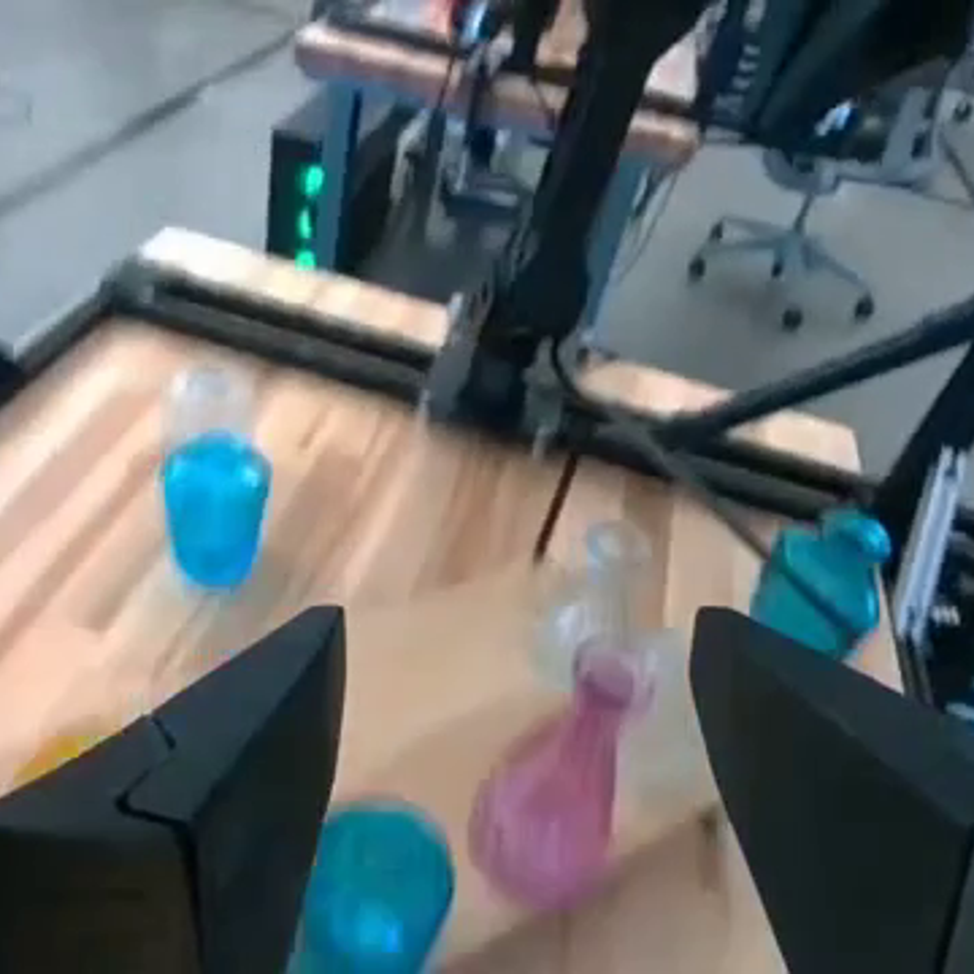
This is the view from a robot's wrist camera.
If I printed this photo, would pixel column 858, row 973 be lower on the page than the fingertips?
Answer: yes
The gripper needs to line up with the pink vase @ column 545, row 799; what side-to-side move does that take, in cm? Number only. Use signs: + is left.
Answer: -3.2
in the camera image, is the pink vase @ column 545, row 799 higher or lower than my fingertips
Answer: lower
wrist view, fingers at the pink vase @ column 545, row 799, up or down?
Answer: down
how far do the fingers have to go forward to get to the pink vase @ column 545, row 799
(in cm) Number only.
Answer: 23.5
